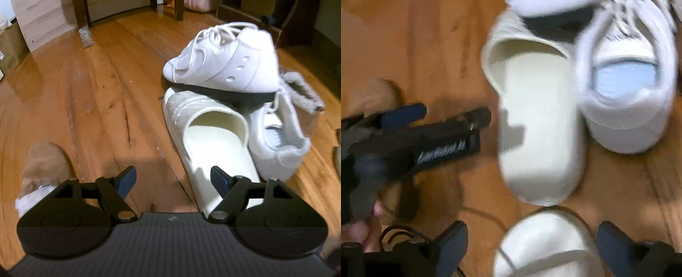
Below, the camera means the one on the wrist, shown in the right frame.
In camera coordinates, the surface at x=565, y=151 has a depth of 10.7 inches.
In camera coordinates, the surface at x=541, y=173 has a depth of 10.8 inches.
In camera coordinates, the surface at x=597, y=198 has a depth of 10.8 inches.
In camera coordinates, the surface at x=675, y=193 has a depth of 9.5 inches.
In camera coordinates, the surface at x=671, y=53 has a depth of 8.5 inches.
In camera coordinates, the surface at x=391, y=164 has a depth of 6.6 inches.
